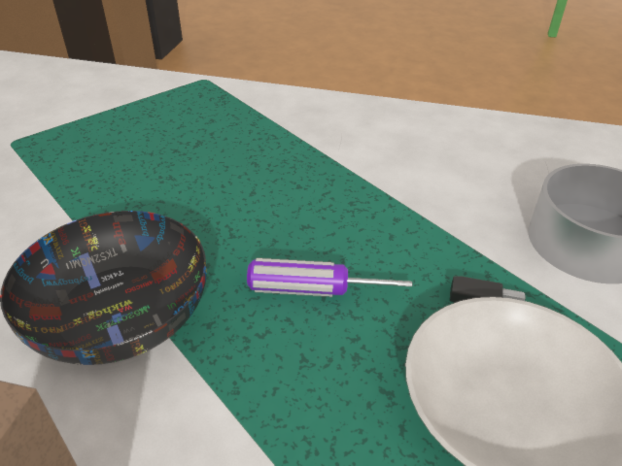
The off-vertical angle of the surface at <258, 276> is 36 deg.
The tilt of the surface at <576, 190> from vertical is 0 deg.
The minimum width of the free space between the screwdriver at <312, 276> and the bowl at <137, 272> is 2.8cm.
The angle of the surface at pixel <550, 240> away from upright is 0 deg.
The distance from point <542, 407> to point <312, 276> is 16.2cm.
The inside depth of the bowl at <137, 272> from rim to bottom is 3.3cm.
